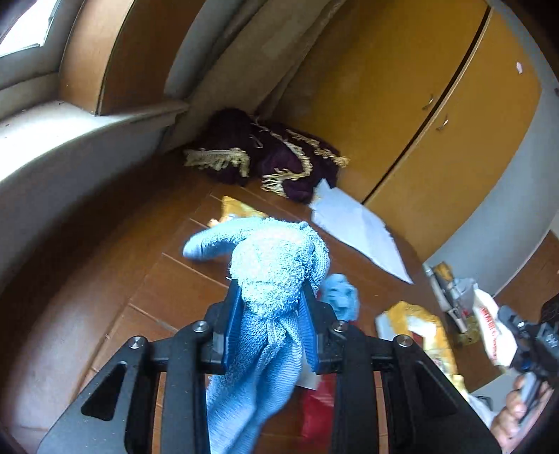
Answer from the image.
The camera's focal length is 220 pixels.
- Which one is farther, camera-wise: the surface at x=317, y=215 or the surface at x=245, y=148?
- the surface at x=317, y=215
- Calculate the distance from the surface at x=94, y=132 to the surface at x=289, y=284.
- 18.6 cm
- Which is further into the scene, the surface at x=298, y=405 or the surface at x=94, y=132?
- the surface at x=298, y=405
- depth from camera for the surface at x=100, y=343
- 9.8 cm
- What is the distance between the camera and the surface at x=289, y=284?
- 11.2 cm
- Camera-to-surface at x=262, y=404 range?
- 9.3 cm
